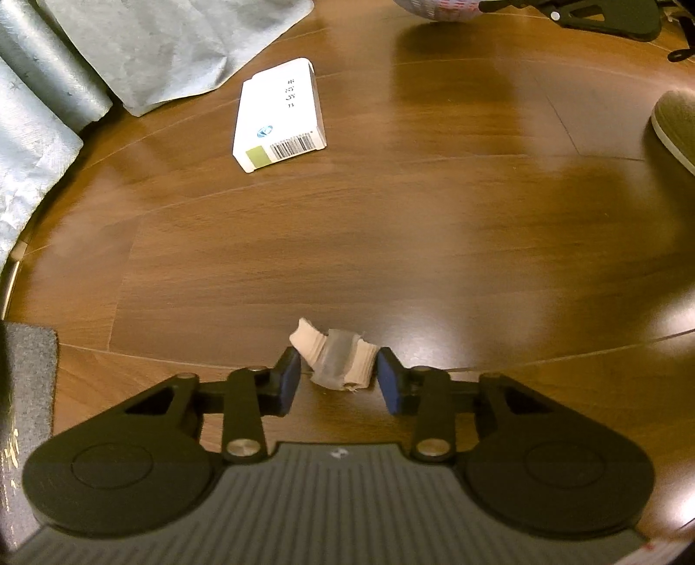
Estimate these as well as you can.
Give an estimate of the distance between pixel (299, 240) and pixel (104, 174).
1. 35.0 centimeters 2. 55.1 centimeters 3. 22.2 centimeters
1. 35.0 centimeters
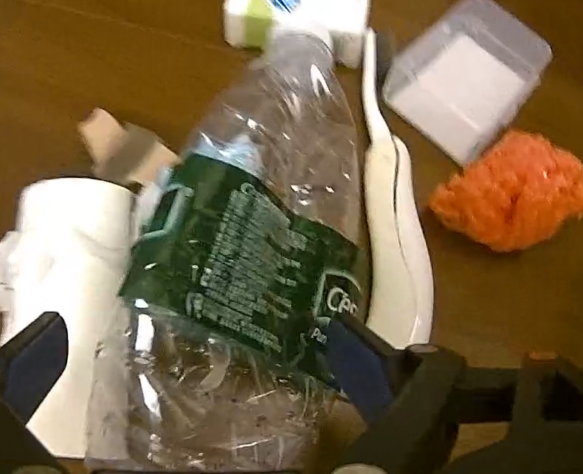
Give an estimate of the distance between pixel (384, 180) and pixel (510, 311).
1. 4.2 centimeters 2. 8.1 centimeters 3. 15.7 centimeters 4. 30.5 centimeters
2. 8.1 centimeters
